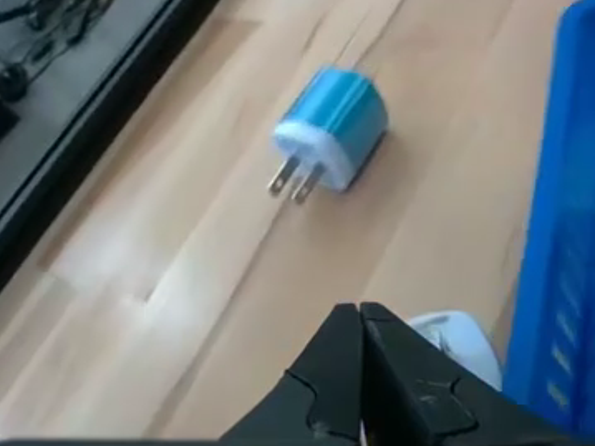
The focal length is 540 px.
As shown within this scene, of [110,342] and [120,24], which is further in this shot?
[120,24]

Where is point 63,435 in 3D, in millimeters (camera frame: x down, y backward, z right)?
(81, -204, -89)

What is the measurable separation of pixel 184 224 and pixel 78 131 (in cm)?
9.7

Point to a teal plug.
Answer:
(330, 125)

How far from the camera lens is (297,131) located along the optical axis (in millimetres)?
191

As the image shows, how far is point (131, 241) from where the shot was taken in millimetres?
247

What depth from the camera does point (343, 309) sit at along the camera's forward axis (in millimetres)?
102

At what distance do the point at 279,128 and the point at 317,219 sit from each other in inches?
1.45

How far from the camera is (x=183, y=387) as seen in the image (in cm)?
19.1

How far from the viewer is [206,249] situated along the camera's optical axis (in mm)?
223

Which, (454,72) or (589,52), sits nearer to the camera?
(589,52)

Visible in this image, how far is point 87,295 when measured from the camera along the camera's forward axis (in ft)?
0.791

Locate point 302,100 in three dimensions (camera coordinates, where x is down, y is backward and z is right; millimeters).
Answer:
(-45, -197, 2)

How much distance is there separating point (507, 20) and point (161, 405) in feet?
0.652

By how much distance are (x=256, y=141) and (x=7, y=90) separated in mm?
2832

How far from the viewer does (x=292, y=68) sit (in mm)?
261

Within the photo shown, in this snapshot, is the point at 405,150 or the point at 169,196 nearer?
the point at 405,150

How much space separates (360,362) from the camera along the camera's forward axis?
7.7 cm
